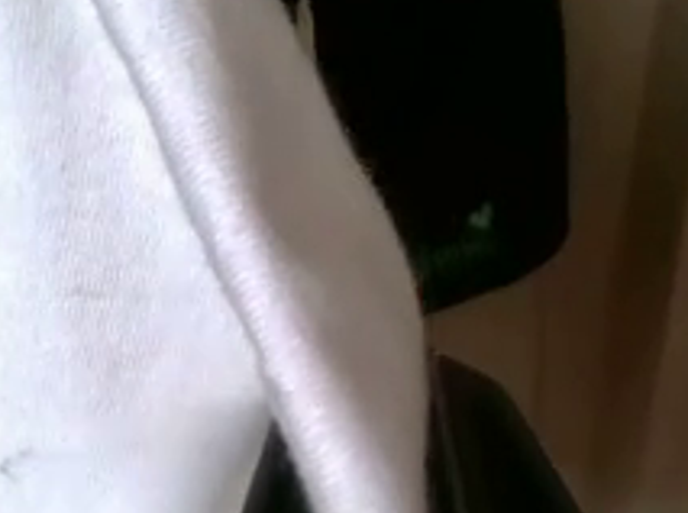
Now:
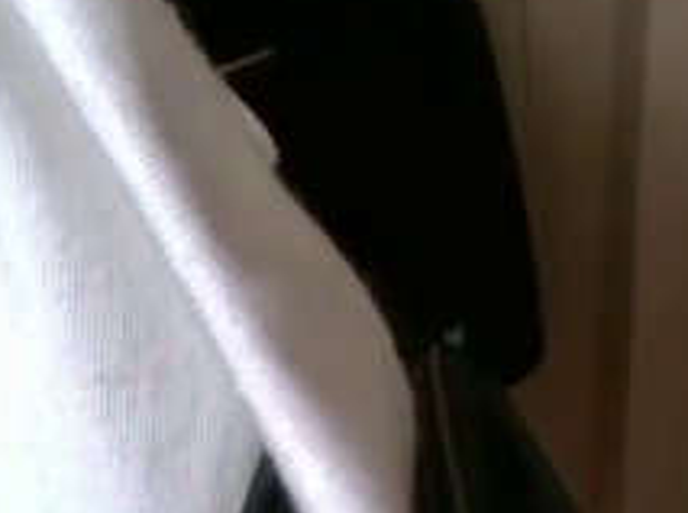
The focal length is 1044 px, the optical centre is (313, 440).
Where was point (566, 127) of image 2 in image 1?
out of view
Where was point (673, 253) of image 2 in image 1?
out of view
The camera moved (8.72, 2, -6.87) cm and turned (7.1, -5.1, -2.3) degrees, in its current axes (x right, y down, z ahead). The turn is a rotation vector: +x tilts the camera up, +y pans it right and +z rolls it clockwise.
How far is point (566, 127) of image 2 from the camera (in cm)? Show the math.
Match in image 1: out of view, so can't triangulate
Depth ≈ 75.2 cm
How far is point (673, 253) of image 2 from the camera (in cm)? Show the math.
Match in image 1: out of view, so can't triangulate
Depth ≈ 75.5 cm
